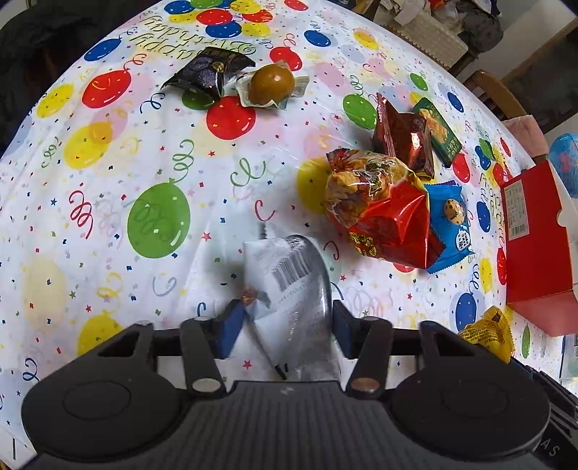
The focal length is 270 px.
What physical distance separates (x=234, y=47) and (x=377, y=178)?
22.2 centimetres

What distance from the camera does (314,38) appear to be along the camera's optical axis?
28.7cm

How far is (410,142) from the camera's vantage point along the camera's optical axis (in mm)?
206

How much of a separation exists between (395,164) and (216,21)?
0.284m

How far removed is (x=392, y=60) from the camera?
0.336 m

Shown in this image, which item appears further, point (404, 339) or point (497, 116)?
point (497, 116)

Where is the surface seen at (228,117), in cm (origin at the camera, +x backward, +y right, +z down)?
(-20.7, -4.8, -10.3)

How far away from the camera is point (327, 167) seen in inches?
8.79

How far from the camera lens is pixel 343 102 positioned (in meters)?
0.258

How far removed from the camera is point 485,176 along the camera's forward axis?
1.072ft

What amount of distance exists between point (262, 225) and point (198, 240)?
0.046 meters

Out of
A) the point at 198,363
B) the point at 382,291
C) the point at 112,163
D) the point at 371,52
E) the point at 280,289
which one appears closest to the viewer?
the point at 198,363

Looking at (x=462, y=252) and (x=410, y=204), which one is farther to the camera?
(x=462, y=252)

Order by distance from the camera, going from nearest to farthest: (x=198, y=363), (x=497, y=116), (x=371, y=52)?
(x=198, y=363) → (x=371, y=52) → (x=497, y=116)

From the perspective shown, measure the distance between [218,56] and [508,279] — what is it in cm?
43.5

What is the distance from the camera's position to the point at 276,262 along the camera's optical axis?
14.5 cm

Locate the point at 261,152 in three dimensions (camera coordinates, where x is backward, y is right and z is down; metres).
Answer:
(-0.206, -0.019, -0.070)

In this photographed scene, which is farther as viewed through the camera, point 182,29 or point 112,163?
point 182,29

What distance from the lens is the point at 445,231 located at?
0.214 meters

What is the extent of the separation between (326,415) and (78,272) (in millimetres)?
171

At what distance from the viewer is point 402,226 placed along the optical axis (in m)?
0.157

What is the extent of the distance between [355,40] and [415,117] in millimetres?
219

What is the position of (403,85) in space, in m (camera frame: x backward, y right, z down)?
(-0.318, 0.169, -0.223)
